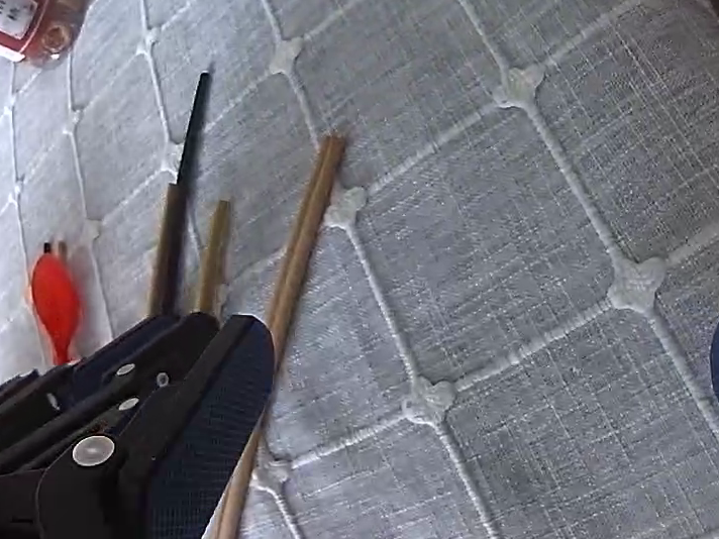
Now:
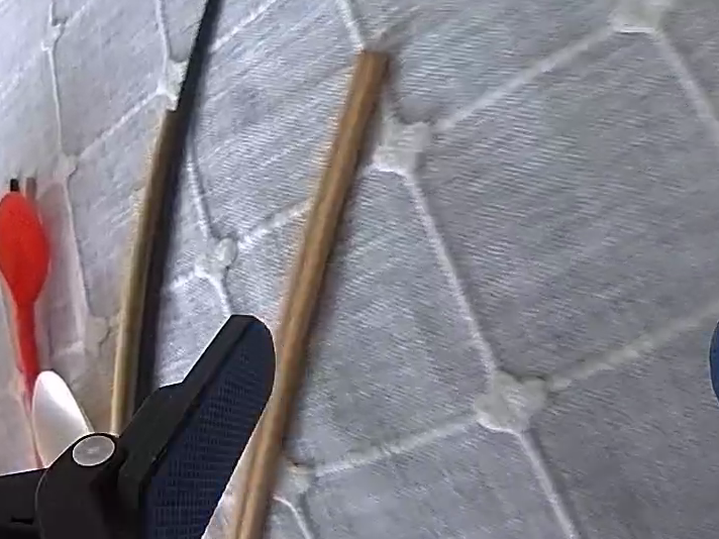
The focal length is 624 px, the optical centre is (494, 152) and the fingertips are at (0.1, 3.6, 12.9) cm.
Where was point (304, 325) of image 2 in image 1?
[280, 349]
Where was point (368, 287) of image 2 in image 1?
[324, 316]
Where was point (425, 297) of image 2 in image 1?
[364, 321]
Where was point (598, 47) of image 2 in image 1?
[484, 121]
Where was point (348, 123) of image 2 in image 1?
[313, 191]
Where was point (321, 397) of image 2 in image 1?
[294, 404]
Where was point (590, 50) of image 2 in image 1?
[478, 123]
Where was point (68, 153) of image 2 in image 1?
[91, 221]
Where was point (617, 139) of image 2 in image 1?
[499, 193]
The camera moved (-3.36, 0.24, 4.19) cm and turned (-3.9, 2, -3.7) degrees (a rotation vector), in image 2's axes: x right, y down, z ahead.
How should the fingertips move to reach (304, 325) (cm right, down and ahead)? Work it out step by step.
Same point in image 1: (280, 349)
Lens distortion: too large to triangulate
Estimated depth ≈ 15.7 cm
Right of the camera ≈ -5.1 cm
Down from the camera ≈ 4.6 cm
Offset = (right, down, depth) − fingertips = (-5.1, 4.6, 15.7) − (0.1, 3.6, 12.9) = (-5.2, 1.0, 2.8) cm
Would the fingertips close on that exact spot? no
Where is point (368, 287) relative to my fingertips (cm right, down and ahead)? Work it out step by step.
Same point in image 1: (324, 316)
Lens distortion: too large to triangulate
Estimated depth ≈ 15.5 cm
Right of the camera ≈ -3.2 cm
Down from the camera ≈ 3.5 cm
Offset = (right, down, depth) − fingertips = (-3.2, 3.5, 15.5) − (0.1, 3.6, 12.9) = (-3.3, -0.1, 2.6) cm
Would the fingertips close on that exact spot? no
